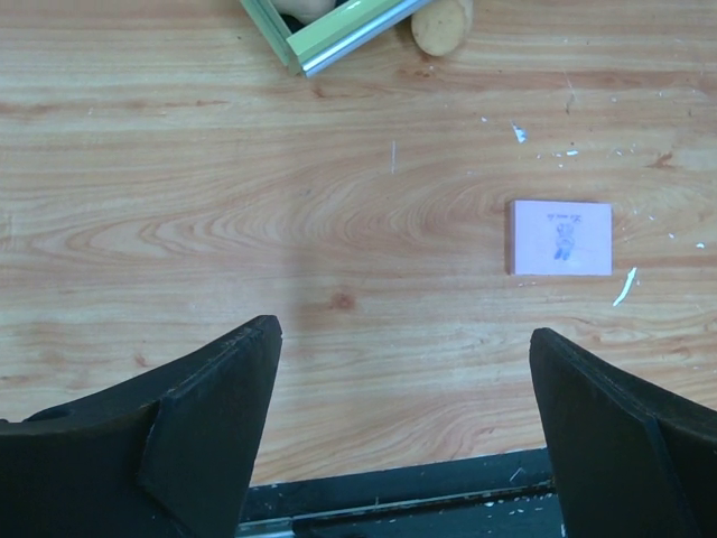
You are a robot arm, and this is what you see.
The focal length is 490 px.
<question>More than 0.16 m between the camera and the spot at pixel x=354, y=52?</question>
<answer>Yes</answer>
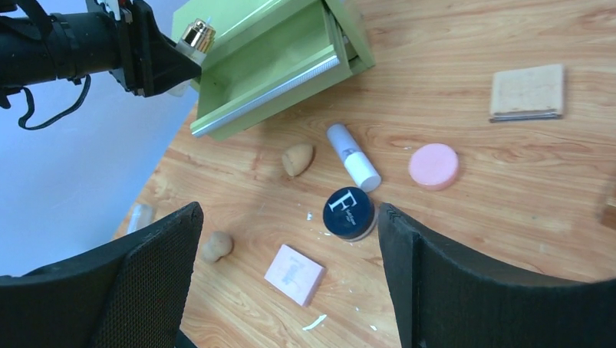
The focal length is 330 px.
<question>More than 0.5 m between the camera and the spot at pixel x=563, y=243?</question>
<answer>No</answer>
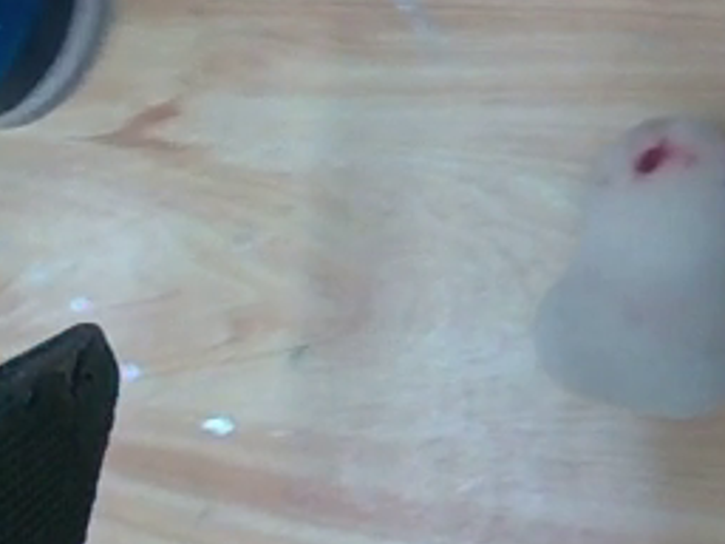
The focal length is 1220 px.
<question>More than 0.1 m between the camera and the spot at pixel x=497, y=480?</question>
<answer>Yes</answer>
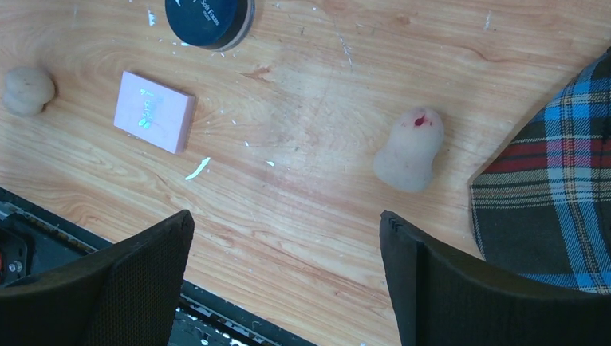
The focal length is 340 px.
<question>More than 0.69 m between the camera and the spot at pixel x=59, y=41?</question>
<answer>No</answer>
